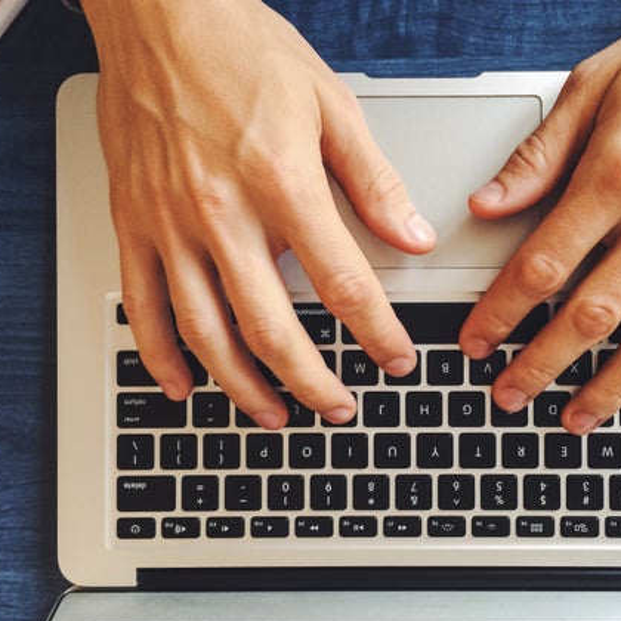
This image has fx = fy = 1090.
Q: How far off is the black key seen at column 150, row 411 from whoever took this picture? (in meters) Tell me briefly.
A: Somewhere near 0.483 meters.
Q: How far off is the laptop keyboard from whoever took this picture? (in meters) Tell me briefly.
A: Somewhere near 0.481 meters.
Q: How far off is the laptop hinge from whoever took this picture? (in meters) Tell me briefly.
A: Somewhere near 0.487 meters.
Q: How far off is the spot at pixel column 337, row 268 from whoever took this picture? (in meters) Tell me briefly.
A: Somewhere near 0.447 meters.
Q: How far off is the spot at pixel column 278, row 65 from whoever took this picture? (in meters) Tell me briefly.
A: Somewhere near 0.446 meters.
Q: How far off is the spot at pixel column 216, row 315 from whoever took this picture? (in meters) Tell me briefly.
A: Somewhere near 0.459 meters.
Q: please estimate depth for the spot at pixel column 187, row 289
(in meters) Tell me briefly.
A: 0.455 meters, roughly.
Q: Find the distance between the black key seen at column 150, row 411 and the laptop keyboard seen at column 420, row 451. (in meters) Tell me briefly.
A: Around 0.121 meters.
